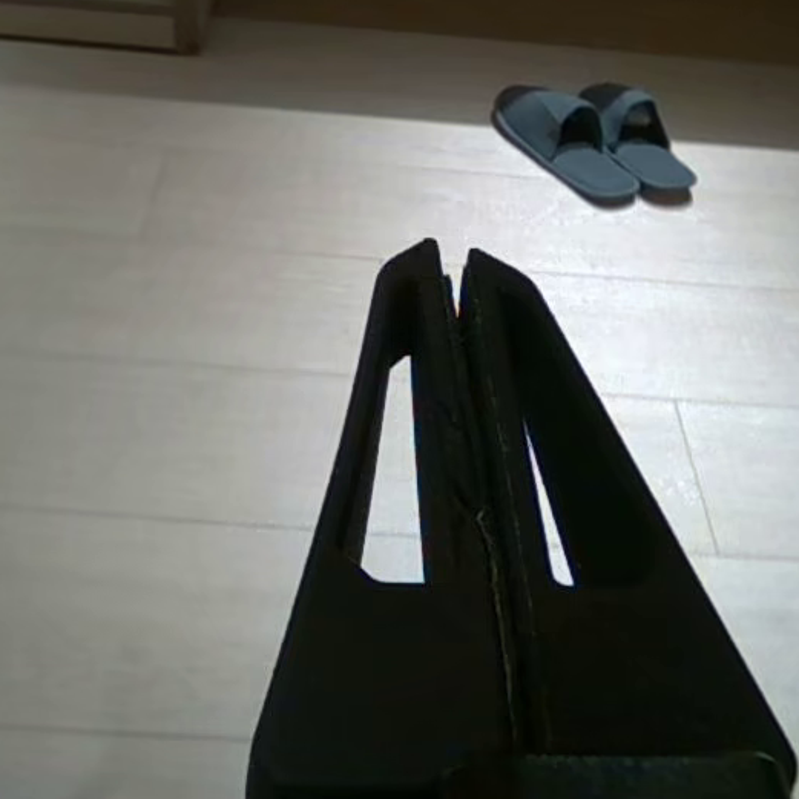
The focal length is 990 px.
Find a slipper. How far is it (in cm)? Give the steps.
Position in the image: (546, 121)
Opposite edges: (549, 167), (594, 109)
Size in pixels = √((594 - 549)² + (167 - 109)²) = 73 px
True size ≈ 10.1 cm
Distance from the camera = focal length · true size / size in pixels = 990 · 10.1 / 73 = 137.0 cm
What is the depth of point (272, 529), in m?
0.880
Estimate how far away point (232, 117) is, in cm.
138.0
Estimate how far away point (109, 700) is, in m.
0.749
